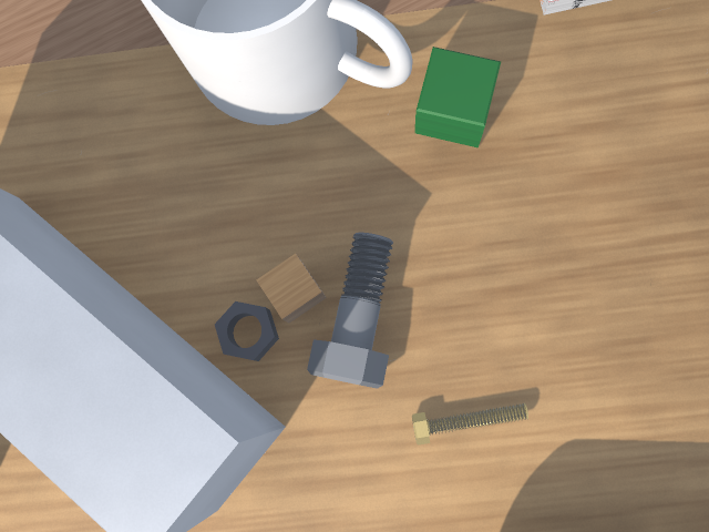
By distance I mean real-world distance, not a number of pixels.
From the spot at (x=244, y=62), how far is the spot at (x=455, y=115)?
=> 10.0cm
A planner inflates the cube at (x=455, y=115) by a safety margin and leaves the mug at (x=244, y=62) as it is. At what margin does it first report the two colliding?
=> 0.9cm
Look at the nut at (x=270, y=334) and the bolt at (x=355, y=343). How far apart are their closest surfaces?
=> 1.9cm
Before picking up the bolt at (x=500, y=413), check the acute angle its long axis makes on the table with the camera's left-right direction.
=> 9 degrees
